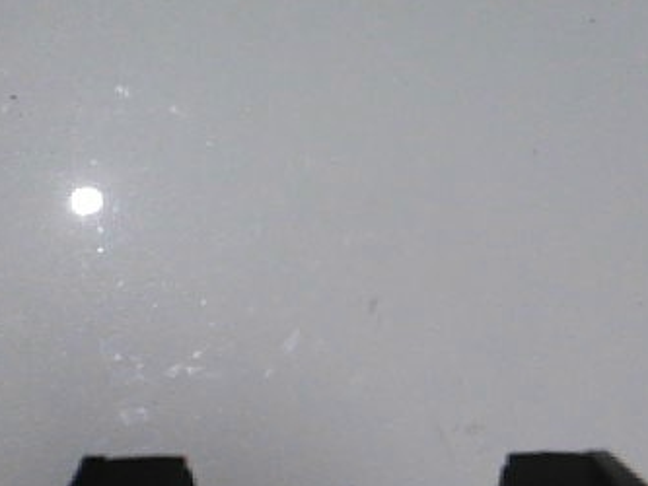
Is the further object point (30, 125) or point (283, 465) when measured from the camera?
point (30, 125)

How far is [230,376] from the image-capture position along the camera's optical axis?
1.194ft

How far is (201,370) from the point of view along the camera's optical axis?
36.5cm

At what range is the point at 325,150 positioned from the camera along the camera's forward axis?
1.369ft

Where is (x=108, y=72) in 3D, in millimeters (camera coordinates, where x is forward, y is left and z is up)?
(432, 97, 76)

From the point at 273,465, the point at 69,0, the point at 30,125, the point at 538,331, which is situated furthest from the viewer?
the point at 69,0

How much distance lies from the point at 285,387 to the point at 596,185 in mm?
163

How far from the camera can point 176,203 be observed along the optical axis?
40.0cm

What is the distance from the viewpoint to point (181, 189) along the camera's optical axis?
0.404m

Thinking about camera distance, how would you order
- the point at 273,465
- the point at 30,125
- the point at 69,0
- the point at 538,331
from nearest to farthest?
the point at 273,465 → the point at 538,331 → the point at 30,125 → the point at 69,0

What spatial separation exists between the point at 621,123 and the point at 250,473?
0.228 metres

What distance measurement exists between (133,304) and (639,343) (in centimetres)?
20.0

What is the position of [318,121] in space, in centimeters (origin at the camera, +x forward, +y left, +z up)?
(42.5, 0.3, 5.4)

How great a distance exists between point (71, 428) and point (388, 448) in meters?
0.117

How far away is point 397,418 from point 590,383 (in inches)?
3.02

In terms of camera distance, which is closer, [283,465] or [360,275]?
[283,465]

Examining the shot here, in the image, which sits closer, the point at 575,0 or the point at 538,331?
the point at 538,331

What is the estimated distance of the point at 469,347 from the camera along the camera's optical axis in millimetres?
374

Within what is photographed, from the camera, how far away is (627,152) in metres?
0.424

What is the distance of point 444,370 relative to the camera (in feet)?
1.211

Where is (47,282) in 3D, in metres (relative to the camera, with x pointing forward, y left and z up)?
(0.380, 0.109, -0.016)

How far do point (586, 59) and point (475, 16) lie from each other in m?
0.056

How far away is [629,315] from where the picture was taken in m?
0.384
